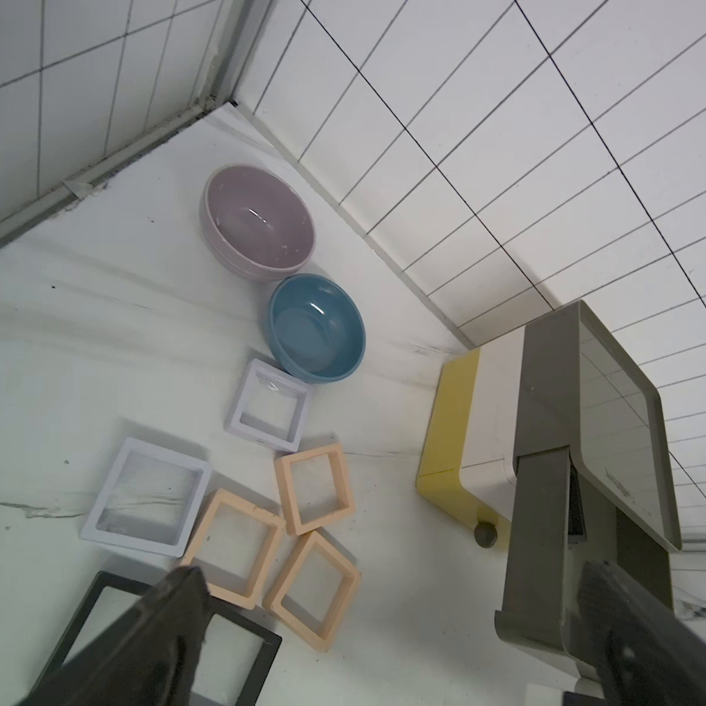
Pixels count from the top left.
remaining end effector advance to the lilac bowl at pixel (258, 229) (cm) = 40
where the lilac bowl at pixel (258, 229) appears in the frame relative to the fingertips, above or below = above
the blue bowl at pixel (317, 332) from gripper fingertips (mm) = 389
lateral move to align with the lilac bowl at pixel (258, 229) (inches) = 5 to the left
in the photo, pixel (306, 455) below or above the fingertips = above
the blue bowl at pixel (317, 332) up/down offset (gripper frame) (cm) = 10 down
